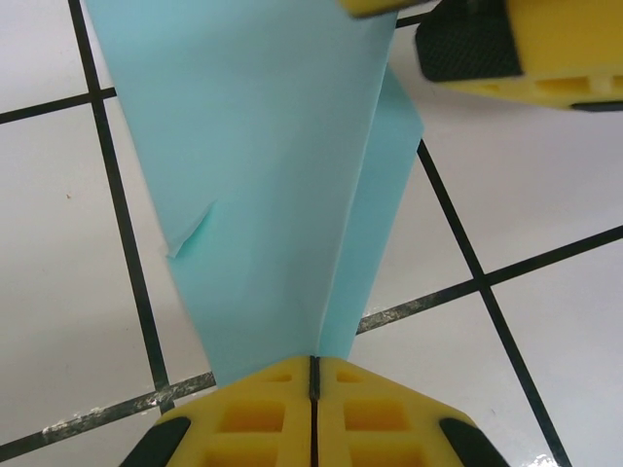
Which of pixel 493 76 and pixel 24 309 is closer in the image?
pixel 493 76

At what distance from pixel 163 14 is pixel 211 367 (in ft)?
0.41

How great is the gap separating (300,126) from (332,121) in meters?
0.01

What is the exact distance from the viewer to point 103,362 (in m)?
0.11

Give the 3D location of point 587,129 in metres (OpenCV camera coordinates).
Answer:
(0.101, -0.038, 0.138)

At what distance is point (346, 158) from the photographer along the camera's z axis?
12.8cm

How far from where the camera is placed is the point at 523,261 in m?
0.12

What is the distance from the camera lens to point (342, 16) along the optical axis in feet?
0.47

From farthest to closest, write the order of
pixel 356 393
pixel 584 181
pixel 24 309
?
pixel 584 181, pixel 24 309, pixel 356 393

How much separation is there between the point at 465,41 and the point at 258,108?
7.0 centimetres

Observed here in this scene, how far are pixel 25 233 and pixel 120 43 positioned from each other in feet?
0.24

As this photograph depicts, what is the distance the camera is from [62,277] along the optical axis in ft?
0.37

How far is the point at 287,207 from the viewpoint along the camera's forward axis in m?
0.12

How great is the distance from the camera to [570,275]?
0.404ft

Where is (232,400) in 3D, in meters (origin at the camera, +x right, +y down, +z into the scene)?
(-0.014, 0.031, 0.071)

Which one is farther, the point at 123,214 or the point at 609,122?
the point at 609,122

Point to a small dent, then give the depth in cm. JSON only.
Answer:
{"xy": [190, 233], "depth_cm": 11.9}

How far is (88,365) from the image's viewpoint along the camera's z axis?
0.11 meters
